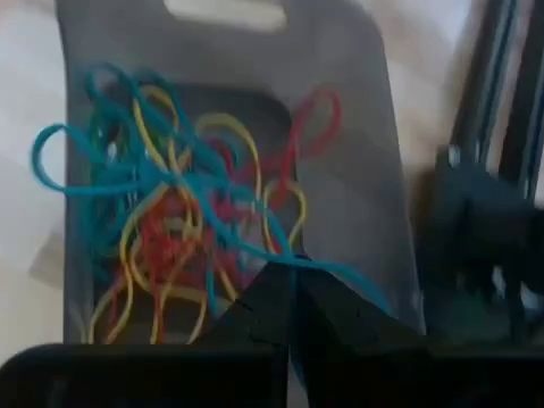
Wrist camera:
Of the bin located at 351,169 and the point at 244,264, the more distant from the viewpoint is the bin located at 351,169.
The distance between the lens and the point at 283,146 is 24.2 centimetres.
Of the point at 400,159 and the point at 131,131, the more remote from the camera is the point at 400,159.
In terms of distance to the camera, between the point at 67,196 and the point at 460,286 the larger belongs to the point at 460,286.
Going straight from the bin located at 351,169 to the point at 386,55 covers 10.8 centimetres.
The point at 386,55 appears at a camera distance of 29.6 centimetres.
